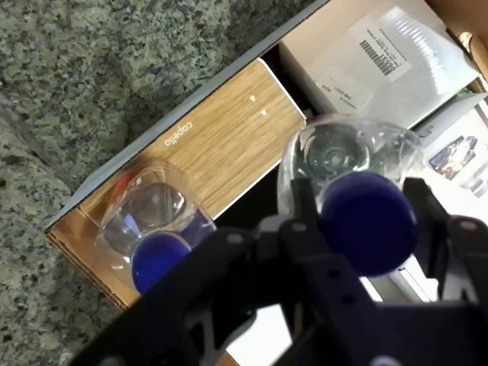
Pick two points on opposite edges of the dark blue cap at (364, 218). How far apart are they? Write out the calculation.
Real size: about 3.5 cm
Opposite edges: (331, 184), (406, 260)
Apparent size = sqrt((406 - 331)^2 + (260 - 184)^2) = 107 px
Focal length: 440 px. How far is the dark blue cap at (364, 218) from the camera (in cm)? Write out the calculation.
Depth = focal length * real size / apparent size = 440 * 3.5 / 107 = 14.4 cm
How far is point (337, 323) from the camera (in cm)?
8.0
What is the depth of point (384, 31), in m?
0.414
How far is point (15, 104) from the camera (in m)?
0.487
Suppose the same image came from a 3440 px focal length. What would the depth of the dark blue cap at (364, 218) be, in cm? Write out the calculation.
Depth = focal length * real size / apparent size = 3440 * 3.5 / 107 = 112.5 cm
